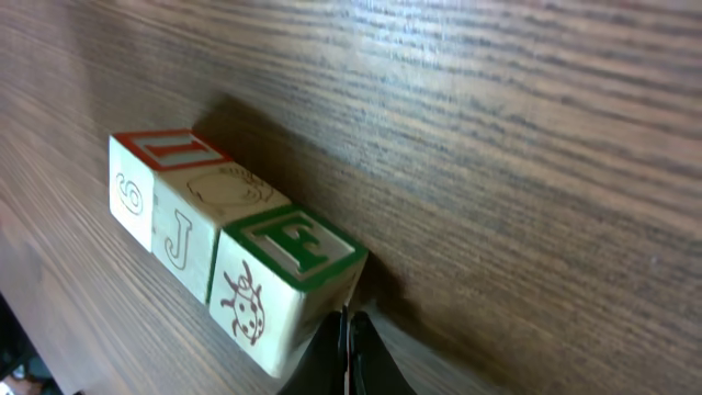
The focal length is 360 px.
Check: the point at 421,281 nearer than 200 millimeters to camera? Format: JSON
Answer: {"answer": true}
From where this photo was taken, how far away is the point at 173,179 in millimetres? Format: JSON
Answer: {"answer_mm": 100}
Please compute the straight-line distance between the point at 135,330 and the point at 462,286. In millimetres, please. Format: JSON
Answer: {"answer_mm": 218}
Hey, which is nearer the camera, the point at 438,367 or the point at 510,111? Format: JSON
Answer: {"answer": "point at 510,111"}
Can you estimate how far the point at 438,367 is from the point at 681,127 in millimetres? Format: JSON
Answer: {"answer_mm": 75}
